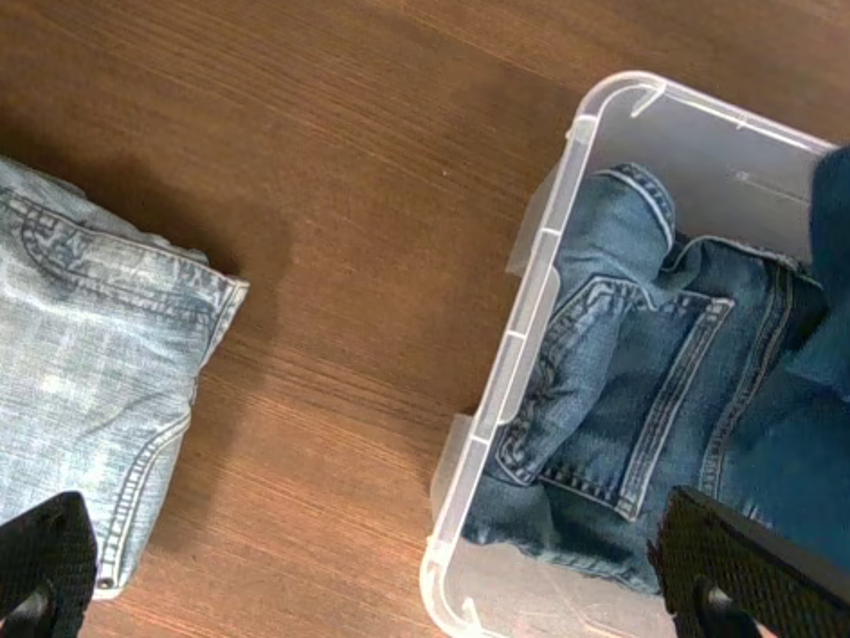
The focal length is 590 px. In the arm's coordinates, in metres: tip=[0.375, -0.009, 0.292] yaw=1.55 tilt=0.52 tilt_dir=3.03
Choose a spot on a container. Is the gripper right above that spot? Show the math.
Container: pixel (730, 159)
Going straight down, the gripper lands at: (360, 392)
Gap right in the image ≈ 0.186 m
Gap up in the image ≈ 0.128 m
Image right, in the arm's axes = (cos(yaw), sin(yaw)) = (cos(1.55), sin(1.55)) = (0.021, 1.000)
Image up, in the arm's axes = (-sin(yaw), cos(yaw)) = (-1.000, 0.021)
Move = gap right × image right + gap up × image up = 0.186 × (0.021, 1.000) + 0.128 × (-1.000, 0.021) = (-0.124, 0.189) m
New position = tip + move = (0.375, -0.009) + (-0.124, 0.189) = (0.251, 0.180) m
Distance to move = √((-0.124)² + 0.189²) = 0.226 m
Lined up (within 0.02 m)? 0.226 ≥ 0.02, so no
